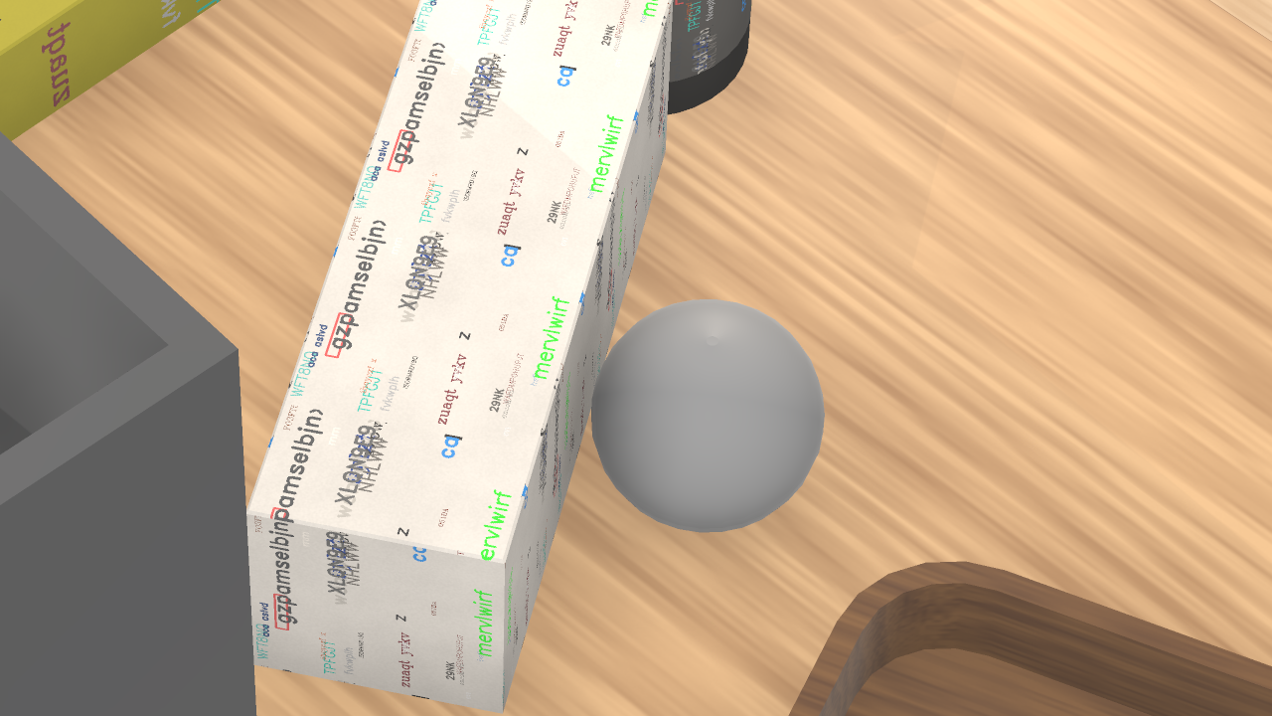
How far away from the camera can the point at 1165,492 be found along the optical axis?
4.845 feet

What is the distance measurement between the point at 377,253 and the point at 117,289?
0.696 feet

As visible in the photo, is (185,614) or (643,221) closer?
(185,614)

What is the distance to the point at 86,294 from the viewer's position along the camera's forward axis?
124.0 centimetres

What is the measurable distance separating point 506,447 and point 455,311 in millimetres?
50

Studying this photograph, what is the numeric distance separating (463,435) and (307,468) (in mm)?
44

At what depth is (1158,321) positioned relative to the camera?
4.980 ft

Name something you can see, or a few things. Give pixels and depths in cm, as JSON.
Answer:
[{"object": "ball", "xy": [708, 415], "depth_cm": 141.4}]

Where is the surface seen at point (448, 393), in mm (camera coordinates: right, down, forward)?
(-52, 10, 1401)

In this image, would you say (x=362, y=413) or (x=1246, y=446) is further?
(x=1246, y=446)

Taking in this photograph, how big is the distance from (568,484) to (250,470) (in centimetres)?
9.3

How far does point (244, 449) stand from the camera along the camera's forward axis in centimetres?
147.7

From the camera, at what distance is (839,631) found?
139.9 centimetres

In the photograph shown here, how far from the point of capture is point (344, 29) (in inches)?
62.36

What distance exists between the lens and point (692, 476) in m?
1.42

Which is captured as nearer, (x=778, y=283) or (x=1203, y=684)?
(x=1203, y=684)

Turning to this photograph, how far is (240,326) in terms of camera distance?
1506mm

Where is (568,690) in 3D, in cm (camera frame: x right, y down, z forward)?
(-1.9, 9.4, 142.6)
